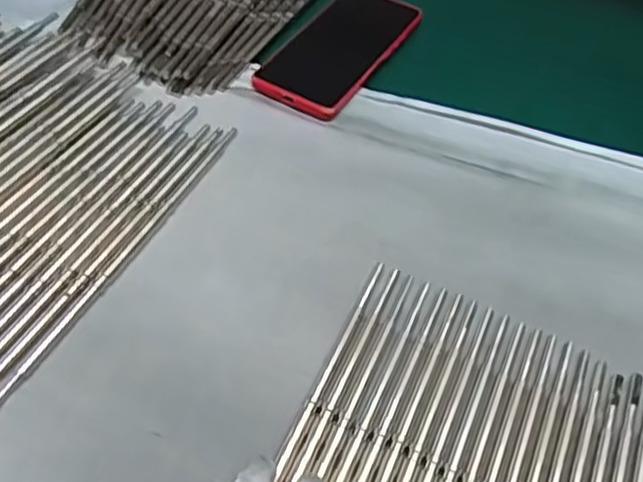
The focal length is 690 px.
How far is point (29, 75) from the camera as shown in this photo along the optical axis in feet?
1.662

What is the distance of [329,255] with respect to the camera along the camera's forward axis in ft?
1.454

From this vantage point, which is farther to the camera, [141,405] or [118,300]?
[118,300]

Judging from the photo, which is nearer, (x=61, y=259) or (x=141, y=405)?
(x=141, y=405)

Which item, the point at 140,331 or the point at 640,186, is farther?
the point at 640,186

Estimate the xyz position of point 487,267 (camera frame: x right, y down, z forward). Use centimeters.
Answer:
(10.7, 1.7, 44.2)

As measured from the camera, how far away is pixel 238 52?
557 millimetres

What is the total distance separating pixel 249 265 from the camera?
0.436 meters

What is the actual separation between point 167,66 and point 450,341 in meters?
0.308

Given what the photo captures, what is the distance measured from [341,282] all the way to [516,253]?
0.118m

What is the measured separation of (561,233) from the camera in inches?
18.11

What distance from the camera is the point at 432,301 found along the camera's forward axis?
1.392ft

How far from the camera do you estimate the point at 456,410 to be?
38.0cm

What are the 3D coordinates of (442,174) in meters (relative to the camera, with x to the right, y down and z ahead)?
(0.087, -0.047, 0.490)

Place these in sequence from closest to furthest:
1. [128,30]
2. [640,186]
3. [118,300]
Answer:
[118,300], [640,186], [128,30]

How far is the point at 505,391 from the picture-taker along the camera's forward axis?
1.277 feet

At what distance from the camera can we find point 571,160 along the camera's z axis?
1.674ft

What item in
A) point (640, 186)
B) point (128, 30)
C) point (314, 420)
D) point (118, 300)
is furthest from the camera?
point (128, 30)

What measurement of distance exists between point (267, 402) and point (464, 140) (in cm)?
25.5

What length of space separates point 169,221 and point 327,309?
12.2cm

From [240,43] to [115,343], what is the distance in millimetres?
282

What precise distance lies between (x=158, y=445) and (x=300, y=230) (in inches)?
6.47

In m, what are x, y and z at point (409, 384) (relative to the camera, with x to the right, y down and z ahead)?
(0.050, 0.081, 0.388)
